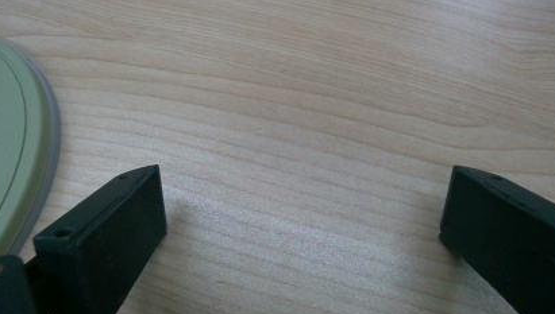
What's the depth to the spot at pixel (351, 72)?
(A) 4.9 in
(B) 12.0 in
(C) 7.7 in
(A)
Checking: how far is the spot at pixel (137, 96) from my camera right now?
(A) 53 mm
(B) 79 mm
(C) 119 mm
(C)
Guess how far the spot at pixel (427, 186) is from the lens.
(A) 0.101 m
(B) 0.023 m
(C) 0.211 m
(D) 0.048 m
(A)
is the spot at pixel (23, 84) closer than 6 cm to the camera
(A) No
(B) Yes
(A)
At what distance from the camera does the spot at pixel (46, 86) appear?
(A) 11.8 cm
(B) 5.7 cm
(A)
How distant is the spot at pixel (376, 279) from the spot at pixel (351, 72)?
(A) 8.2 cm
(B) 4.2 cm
(A)
